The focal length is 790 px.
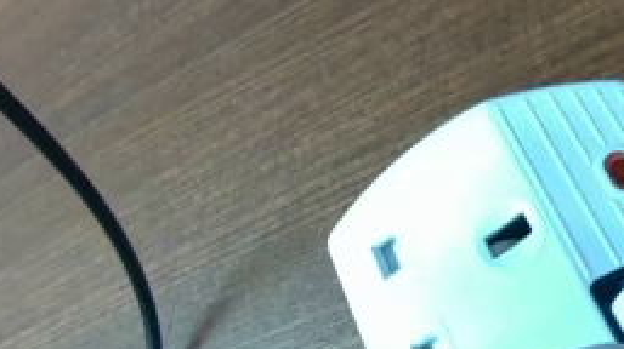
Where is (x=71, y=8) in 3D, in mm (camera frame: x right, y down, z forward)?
(-85, -59, 313)

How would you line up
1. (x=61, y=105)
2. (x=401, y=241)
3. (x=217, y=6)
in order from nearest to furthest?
(x=401, y=241) → (x=217, y=6) → (x=61, y=105)

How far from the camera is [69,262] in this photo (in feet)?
0.871

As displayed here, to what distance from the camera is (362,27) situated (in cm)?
20.7

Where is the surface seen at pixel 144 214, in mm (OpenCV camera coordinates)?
(-49, 13, 246)

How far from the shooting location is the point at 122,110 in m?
0.271

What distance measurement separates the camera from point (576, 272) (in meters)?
0.121

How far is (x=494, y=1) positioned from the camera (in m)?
0.181

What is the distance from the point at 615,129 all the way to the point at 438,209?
3.4 centimetres

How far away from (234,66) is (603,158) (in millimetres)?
132

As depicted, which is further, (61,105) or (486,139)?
(61,105)

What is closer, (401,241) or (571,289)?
(571,289)

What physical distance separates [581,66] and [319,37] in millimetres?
79

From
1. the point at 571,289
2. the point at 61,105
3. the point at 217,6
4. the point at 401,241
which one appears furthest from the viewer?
the point at 61,105

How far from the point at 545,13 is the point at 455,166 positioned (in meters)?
0.050

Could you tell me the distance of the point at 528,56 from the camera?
6.68 inches

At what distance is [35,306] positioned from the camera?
27.2 cm

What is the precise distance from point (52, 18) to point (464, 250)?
0.233m

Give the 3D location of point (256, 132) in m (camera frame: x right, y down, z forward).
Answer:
(-0.014, -0.011, 0.223)

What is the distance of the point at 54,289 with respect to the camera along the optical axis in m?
0.267

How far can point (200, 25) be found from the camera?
10.04 inches

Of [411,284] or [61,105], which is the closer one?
[411,284]

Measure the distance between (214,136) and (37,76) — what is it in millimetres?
112
